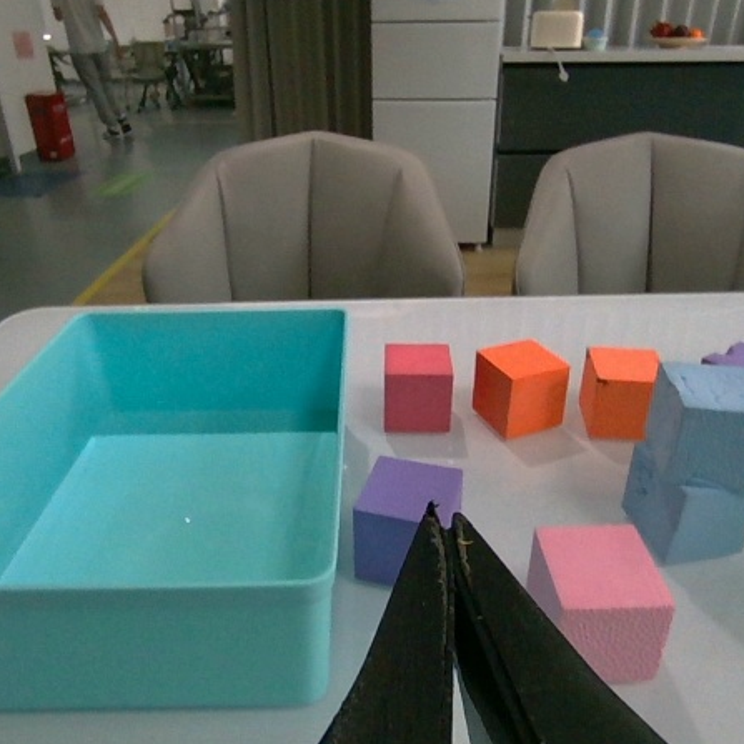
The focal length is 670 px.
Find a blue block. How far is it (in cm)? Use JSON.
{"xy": [711, 420], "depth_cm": 39.6}
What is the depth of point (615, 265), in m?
1.051
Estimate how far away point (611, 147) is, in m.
1.069
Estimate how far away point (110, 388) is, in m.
0.604
